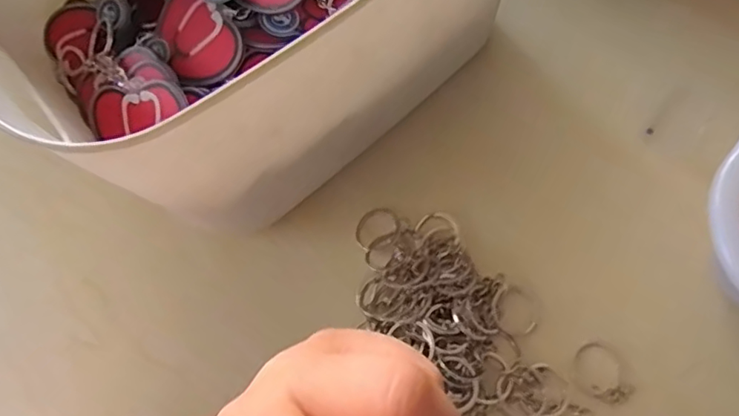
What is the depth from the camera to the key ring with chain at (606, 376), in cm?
27.2
